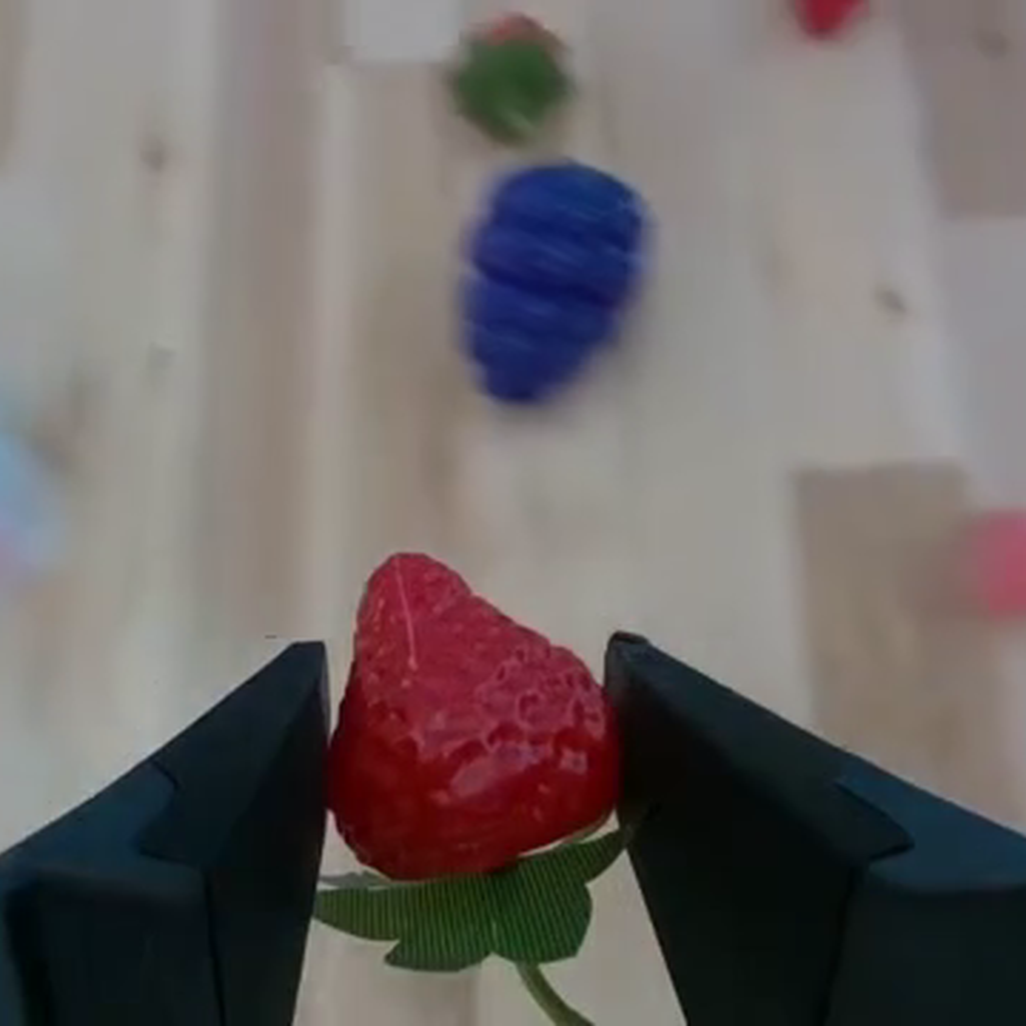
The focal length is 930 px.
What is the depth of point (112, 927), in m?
0.044
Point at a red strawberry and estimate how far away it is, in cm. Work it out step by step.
Pixel: (477, 742)
Edge pixels: (452, 874), (505, 618)
Apparent size = sqrt((505 - 452)^2 + (874 - 618)^2) = 261 px
Actual size: about 2.8 cm
Depth = focal length * actual size / apparent size = 930 * 2.8 / 261 = 10.0 cm
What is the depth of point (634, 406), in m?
0.267
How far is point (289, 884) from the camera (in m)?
0.080
